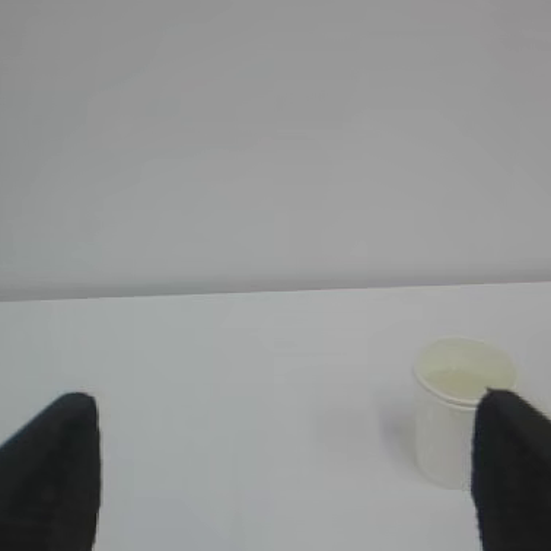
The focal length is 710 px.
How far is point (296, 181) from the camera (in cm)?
68.9
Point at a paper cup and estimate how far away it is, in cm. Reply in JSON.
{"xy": [456, 370], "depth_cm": 52.4}
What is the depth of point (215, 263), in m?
0.736
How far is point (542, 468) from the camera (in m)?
0.092
